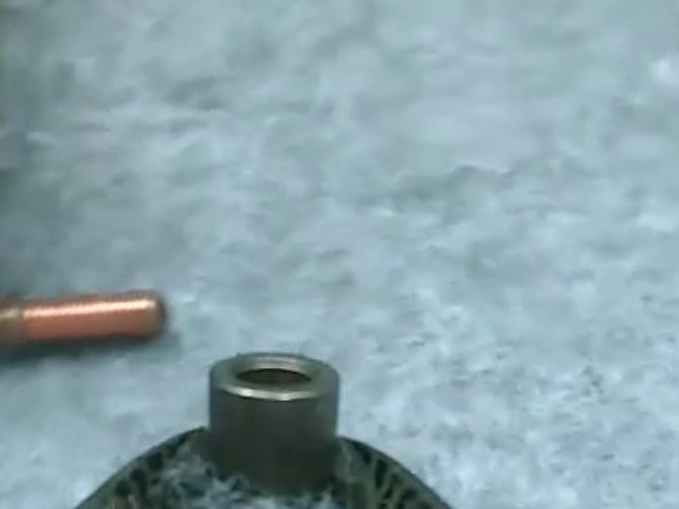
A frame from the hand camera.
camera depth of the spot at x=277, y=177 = 16.9 cm
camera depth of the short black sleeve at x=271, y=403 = 10.4 cm
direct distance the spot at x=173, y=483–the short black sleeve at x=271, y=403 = 1.8 cm
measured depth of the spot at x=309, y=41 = 17.3 cm
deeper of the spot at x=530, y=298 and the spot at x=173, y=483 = The spot at x=530, y=298
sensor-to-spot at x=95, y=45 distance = 18.0 cm
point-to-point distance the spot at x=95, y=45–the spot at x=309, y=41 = 4.8 cm
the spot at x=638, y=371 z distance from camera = 15.3 cm
